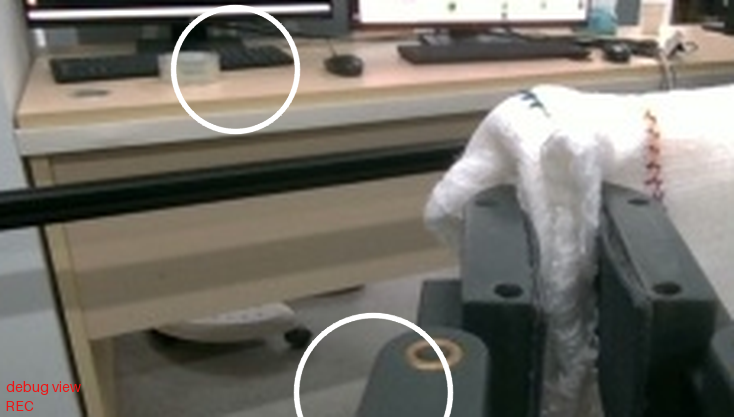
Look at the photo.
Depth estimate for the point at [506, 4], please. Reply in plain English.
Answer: Along the camera's viewing axis, the point at [506, 4] is 1.66 meters out.
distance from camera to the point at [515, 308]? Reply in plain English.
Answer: The point at [515, 308] has a depth from the camera of 0.08 meters.
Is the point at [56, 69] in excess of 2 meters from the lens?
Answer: Nope.
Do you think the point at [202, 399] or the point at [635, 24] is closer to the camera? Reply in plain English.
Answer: Of the two, the point at [202, 399] and the point at [635, 24], the one nearest the camera is the point at [202, 399].
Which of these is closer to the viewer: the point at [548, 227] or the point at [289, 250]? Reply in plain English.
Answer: Looking at the point at [548, 227] and the point at [289, 250], what sits nearer the lens is the point at [548, 227].
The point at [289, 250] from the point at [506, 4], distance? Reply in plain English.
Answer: The Euclidean distance from the point at [289, 250] to the point at [506, 4] measures 0.79 meters.
